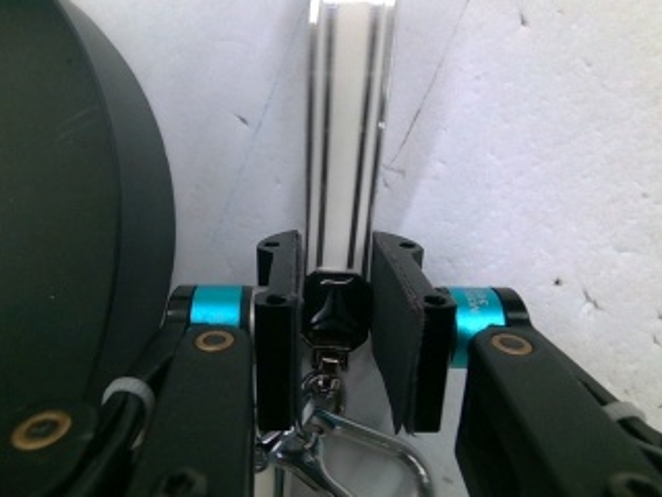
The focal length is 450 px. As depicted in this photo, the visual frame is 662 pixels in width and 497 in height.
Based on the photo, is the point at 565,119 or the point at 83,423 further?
the point at 565,119

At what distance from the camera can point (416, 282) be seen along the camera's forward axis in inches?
3.04

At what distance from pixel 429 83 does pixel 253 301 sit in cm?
6.9

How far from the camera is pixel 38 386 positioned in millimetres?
112

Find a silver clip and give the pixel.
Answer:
[340,444]

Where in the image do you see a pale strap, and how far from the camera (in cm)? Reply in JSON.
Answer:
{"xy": [350, 125], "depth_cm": 9.0}

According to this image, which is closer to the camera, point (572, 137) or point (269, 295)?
point (269, 295)

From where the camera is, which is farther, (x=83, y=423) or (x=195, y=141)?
(x=195, y=141)

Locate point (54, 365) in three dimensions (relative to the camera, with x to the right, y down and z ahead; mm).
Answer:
(-73, 31, 112)

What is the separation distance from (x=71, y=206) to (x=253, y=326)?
0.228ft

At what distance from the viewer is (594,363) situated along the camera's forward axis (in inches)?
4.41

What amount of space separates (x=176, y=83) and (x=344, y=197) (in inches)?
2.18

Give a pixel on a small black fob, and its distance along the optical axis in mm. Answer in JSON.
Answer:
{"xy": [334, 305], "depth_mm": 89}

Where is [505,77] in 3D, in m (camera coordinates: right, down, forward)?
(0.041, -0.040, 0.110)

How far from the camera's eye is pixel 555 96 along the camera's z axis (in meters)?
0.110

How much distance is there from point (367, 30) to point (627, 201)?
7.3 cm

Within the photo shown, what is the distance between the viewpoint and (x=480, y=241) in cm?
11.1

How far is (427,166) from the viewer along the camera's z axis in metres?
0.111

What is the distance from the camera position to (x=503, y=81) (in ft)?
0.361

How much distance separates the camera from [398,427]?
0.274 feet
